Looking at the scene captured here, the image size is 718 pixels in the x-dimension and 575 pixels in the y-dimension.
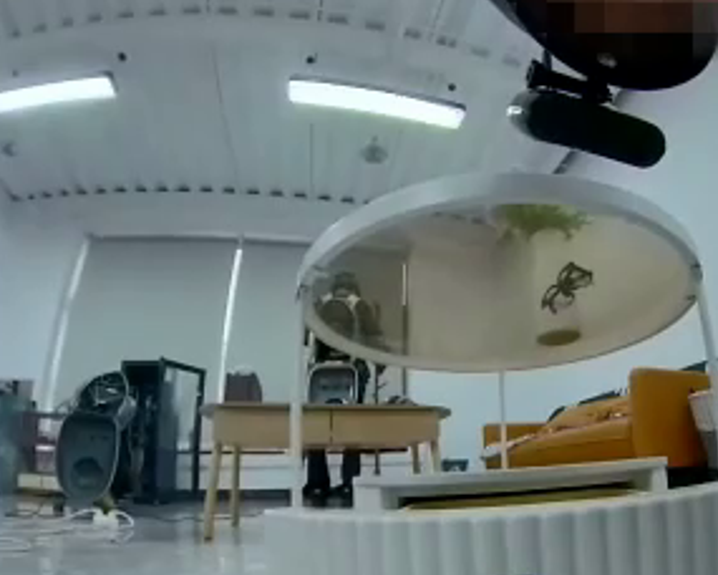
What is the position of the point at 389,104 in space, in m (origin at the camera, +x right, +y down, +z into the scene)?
(0.143, -1.217, 2.612)

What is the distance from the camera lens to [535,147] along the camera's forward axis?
10.411 ft

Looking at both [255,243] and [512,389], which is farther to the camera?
[255,243]

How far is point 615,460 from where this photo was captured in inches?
44.48

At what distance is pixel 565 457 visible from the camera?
1.472 meters

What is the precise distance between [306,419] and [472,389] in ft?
8.529

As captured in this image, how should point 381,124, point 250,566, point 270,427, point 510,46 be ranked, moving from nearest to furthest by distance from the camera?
point 250,566, point 270,427, point 510,46, point 381,124

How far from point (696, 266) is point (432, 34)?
2729mm

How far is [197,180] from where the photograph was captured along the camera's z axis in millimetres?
3934

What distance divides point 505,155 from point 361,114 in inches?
50.09

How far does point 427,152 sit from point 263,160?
144.3cm

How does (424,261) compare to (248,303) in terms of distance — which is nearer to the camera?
(424,261)

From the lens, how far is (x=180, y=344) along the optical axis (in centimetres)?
372.0

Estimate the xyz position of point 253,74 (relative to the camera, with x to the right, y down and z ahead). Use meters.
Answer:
(-0.825, -1.532, 2.891)

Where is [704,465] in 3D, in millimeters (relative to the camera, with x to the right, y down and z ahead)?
(1248, 625, 921)

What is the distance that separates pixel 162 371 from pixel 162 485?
0.797 metres

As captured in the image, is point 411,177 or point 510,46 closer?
point 510,46

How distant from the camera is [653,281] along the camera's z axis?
0.396 m

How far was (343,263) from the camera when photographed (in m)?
0.434

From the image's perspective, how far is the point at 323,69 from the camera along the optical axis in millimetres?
2813

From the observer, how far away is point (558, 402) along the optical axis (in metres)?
2.636

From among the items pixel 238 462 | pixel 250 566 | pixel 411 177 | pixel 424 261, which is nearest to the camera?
pixel 424 261

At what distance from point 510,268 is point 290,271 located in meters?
3.746
